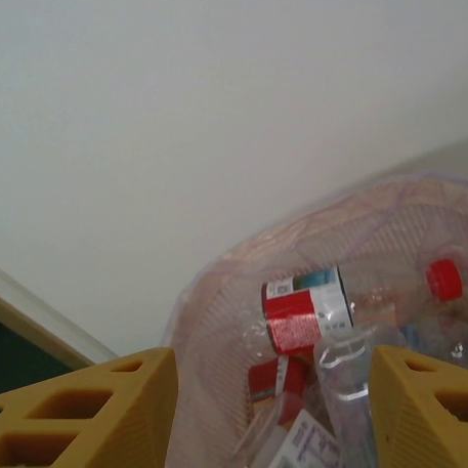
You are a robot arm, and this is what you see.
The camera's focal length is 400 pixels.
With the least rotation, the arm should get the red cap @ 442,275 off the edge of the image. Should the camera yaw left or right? Left
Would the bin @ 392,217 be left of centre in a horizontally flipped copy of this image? Yes
